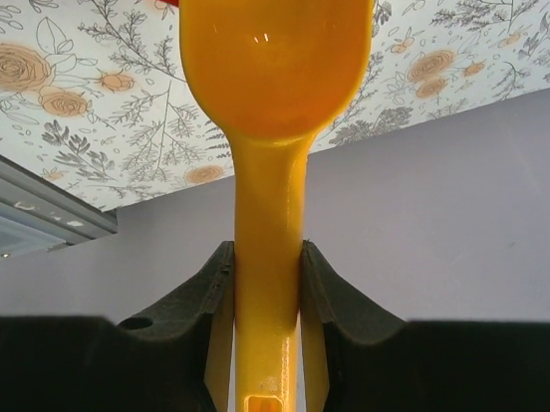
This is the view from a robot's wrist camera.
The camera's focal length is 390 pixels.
**Question:** I'd like the distance from the camera to point (71, 246). Use cm.
**Answer:** 49.0 cm

**Question:** How far does point (175, 301) lie from the point of view of this shot? Use cm.
**Answer:** 8.8 cm

**Question:** How far back from the lens is point (265, 5)? Use cm.
**Answer:** 9.8 cm

**Question:** Range to point (27, 133)? Use cm.
**Answer:** 27.0 cm

**Question:** What distance separates point (488, 170) from the camera? Use cm.
**Answer:** 46.2 cm

**Question:** How far is it from point (488, 170) over to point (152, 66)? Use cm.
**Answer:** 39.9 cm

